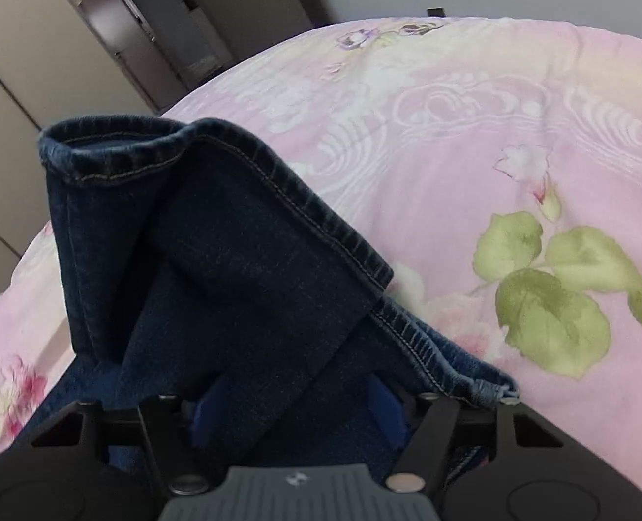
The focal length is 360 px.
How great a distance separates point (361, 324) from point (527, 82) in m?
0.240

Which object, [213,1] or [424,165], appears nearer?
[424,165]

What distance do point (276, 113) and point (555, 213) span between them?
10.43 inches

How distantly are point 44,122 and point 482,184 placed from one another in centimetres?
151.9

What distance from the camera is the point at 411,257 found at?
0.179m

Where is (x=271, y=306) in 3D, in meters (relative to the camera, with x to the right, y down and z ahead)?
(-0.019, 0.018, 0.145)

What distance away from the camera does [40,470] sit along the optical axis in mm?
45

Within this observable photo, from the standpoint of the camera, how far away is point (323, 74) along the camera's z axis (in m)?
0.360

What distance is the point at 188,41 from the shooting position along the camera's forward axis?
336.1 centimetres

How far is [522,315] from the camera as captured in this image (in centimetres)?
13.6

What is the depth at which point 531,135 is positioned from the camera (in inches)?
7.87

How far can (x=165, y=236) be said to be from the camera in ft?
0.423

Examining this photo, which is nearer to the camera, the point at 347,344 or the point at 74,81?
the point at 347,344

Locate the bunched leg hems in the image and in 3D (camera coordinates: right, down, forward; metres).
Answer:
(224, 196), at (-0.036, -0.024, 0.133)

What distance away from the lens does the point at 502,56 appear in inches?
10.65

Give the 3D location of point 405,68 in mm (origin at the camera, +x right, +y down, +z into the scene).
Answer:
(80, -180, 305)

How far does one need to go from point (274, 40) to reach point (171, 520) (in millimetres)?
2278

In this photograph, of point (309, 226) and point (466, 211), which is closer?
point (309, 226)
